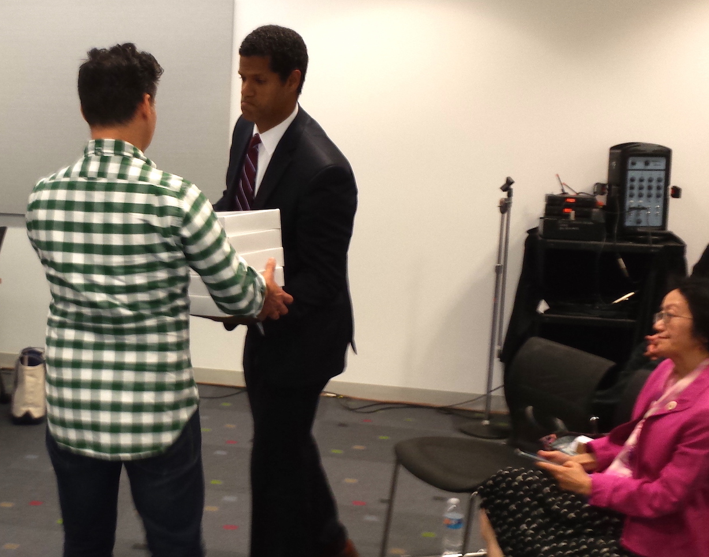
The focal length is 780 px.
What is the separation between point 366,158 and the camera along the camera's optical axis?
13.9 ft

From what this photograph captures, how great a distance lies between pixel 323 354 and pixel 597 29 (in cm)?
278

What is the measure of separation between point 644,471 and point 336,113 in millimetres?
2908

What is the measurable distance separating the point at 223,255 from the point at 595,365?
1329 millimetres

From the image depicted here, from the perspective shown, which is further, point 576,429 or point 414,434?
point 414,434

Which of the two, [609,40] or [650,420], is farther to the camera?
[609,40]

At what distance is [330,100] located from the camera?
166 inches

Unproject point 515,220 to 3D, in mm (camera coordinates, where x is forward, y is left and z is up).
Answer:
(4150, -852, 306)

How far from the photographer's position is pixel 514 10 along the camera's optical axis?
4022mm

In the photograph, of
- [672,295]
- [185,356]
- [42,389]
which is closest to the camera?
[185,356]

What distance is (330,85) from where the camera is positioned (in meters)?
4.21

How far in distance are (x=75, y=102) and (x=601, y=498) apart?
12.0 feet

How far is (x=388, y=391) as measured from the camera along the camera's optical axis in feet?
14.4

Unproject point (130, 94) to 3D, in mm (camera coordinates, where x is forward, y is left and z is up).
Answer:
(1471, 422, 345)

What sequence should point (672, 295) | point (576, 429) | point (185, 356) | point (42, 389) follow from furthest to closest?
point (42, 389)
point (576, 429)
point (672, 295)
point (185, 356)

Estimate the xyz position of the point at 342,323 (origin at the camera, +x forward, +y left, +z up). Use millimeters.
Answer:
(2068, 33, -119)

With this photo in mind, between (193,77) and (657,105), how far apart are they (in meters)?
2.45

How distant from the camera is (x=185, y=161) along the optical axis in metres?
4.31

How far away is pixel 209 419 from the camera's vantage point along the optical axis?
3.93 meters

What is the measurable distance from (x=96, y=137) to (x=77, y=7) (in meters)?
3.23

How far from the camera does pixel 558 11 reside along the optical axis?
399cm

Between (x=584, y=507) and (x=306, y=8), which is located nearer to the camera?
(x=584, y=507)

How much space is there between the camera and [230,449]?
3535 mm
